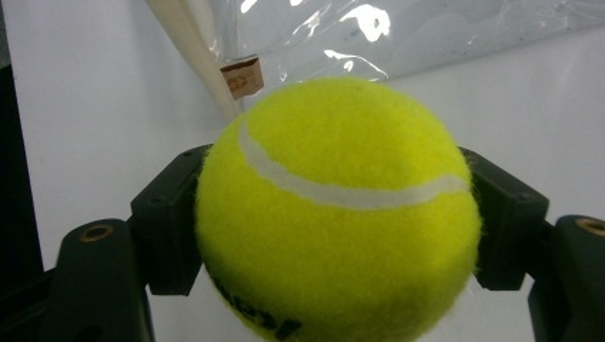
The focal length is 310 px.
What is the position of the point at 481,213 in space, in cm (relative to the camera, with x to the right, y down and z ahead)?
(4.7, 1.1, 8.1)

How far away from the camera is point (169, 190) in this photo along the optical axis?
77mm

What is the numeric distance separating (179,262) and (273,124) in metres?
0.041

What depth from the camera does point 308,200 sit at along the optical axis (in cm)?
6.2

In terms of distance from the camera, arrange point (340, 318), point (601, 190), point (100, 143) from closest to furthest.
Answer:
point (340, 318), point (601, 190), point (100, 143)

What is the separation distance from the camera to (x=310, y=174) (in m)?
0.063

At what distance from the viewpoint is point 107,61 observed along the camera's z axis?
19.9 cm

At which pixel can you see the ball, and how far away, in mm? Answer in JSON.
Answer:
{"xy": [336, 214], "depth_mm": 61}

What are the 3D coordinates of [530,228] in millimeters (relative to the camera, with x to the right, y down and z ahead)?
(54, 14, 73)

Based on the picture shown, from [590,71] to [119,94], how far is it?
10.91 inches

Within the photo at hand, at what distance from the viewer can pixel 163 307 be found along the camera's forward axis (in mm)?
181

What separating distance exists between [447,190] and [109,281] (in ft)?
0.229

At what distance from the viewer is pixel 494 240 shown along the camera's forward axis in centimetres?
7.6

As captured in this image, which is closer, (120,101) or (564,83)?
(564,83)

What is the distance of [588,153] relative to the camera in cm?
16.7

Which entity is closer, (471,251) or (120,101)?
(471,251)

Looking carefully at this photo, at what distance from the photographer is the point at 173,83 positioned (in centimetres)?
19.3

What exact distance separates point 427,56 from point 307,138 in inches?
5.79
